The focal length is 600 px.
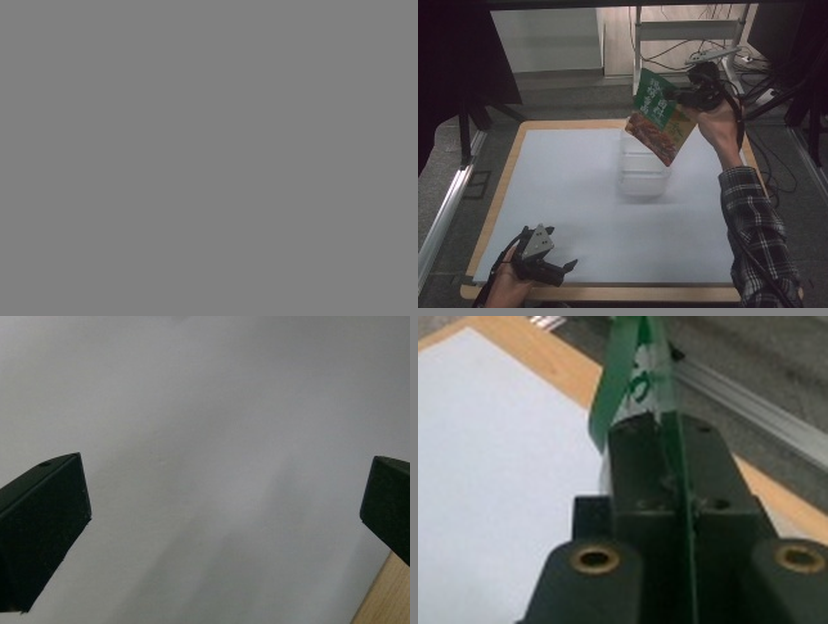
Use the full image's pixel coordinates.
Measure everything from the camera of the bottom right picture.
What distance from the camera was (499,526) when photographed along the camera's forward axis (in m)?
0.46

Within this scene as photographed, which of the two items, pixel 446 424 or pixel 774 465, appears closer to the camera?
pixel 446 424

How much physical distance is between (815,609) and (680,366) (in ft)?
5.00

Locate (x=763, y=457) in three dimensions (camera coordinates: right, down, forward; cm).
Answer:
(31.5, -3.0, 135.9)

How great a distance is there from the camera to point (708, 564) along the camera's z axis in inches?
3.19

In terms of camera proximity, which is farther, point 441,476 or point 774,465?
point 774,465

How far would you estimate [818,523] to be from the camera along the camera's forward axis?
1.533 feet

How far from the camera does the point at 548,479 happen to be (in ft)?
1.58

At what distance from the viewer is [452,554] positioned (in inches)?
17.30

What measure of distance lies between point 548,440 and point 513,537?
0.10m

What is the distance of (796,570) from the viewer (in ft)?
0.23

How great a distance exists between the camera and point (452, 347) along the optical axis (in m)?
0.59

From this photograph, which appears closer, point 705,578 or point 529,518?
point 705,578

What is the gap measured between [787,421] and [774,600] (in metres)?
1.41

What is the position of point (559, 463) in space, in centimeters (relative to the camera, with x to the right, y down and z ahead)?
(-5.3, -0.6, 49.3)

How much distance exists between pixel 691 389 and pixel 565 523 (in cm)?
109.6

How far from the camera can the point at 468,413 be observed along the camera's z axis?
0.53 m
